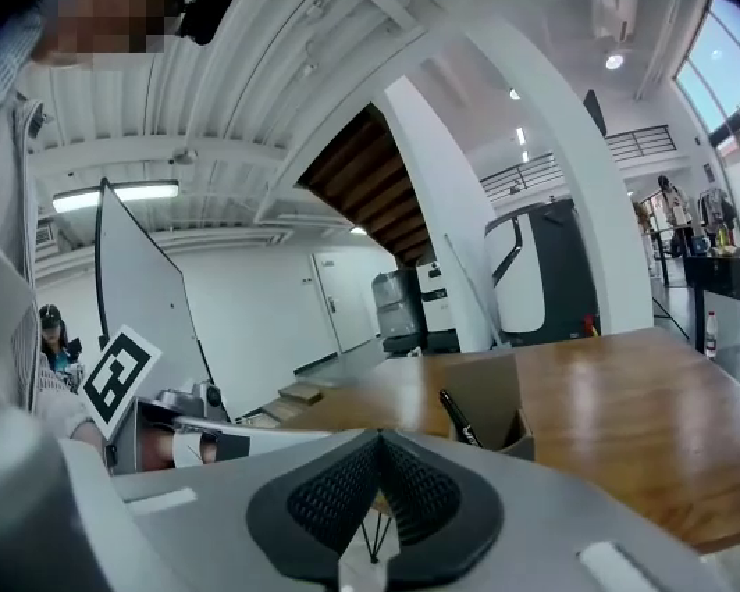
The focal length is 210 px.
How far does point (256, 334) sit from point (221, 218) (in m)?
1.85

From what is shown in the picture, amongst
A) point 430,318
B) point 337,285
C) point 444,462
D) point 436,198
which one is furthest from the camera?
point 337,285

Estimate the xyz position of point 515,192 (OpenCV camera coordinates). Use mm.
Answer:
(2324, -1758, 2875)

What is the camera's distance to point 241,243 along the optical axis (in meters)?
3.15

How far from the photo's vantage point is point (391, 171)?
6.397 feet

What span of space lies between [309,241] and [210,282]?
1921 millimetres

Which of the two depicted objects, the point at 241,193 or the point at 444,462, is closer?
the point at 444,462

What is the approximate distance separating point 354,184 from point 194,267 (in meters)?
2.58

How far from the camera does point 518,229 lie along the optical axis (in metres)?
1.08

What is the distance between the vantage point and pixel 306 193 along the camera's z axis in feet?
8.32

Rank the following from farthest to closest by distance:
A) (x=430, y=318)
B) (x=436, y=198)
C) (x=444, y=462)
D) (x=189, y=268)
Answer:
(x=189, y=268), (x=430, y=318), (x=436, y=198), (x=444, y=462)

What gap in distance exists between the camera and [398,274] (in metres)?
2.36

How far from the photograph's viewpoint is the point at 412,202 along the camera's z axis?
7.424 ft

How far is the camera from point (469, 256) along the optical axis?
129.5 centimetres

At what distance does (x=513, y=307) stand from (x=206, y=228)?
12.081 ft

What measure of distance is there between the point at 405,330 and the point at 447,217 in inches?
60.44

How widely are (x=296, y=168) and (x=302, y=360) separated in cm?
289.5

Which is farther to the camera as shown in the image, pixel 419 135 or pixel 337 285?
pixel 337 285

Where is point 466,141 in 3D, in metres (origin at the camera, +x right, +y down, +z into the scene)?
(1.398, -2.373, 2.663)

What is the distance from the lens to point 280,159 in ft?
6.31

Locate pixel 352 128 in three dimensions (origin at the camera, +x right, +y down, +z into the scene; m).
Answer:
(-0.175, -1.556, 1.717)

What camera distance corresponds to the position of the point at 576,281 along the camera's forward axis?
0.89 meters

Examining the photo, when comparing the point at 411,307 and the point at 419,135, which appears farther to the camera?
the point at 411,307
